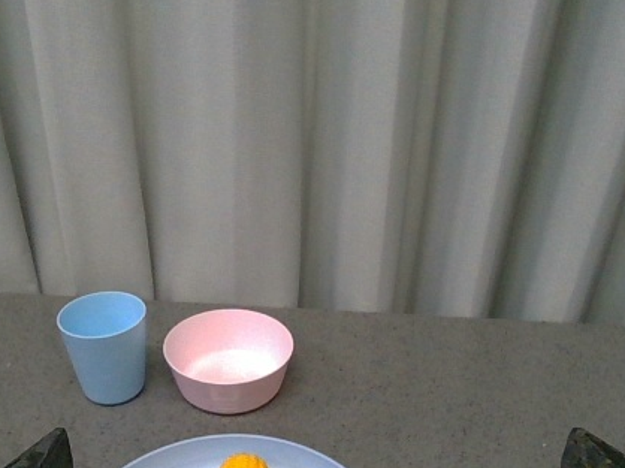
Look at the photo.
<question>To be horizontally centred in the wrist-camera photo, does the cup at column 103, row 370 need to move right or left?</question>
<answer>Right.</answer>
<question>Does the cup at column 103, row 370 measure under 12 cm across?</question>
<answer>Yes.</answer>
